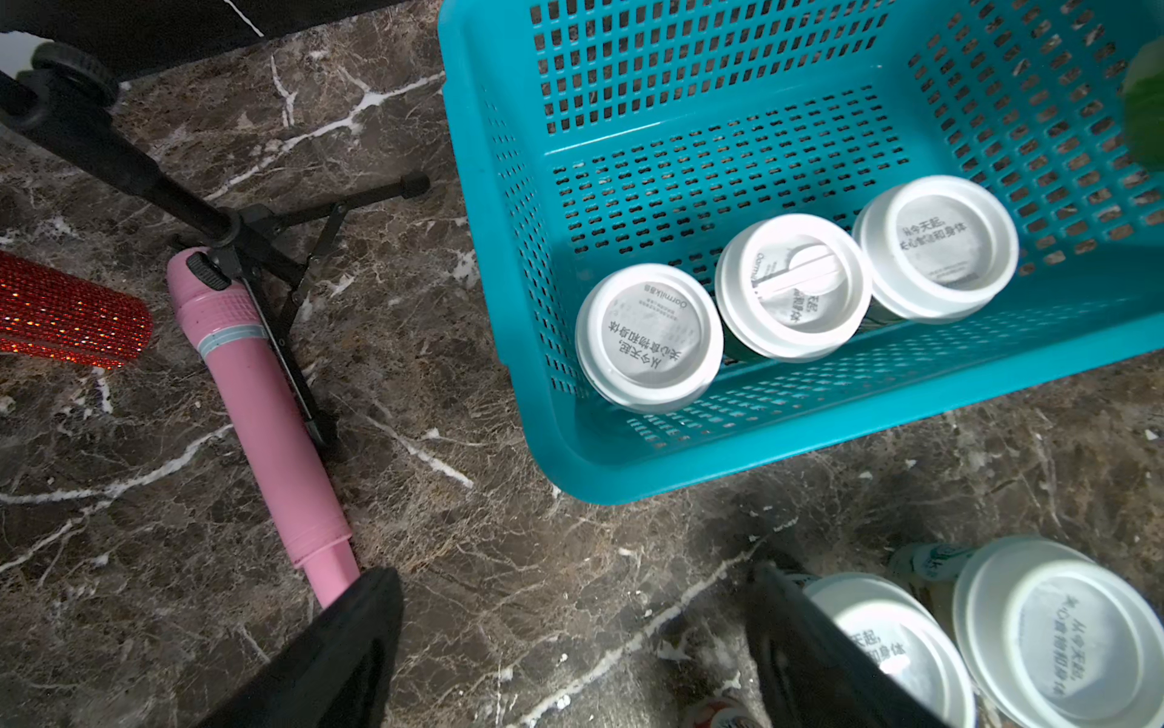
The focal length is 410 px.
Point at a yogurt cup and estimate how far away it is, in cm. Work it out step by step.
Position in the image: (648, 335)
Endpoints: (627, 268), (670, 411)
Span in the image = √((670 - 627)² + (411 - 268)²) = 149 px
Physical span ≈ 6.8 cm
Distance = focal length × physical span / span in the image = 410 × 6.8 / 149 = 18.7 cm
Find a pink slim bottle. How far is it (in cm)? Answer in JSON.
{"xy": [220, 322], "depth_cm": 24.8}
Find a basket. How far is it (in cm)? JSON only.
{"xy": [648, 125], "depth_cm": 30.9}
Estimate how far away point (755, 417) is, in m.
0.178
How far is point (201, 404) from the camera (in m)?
0.280
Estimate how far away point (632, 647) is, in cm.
23.8
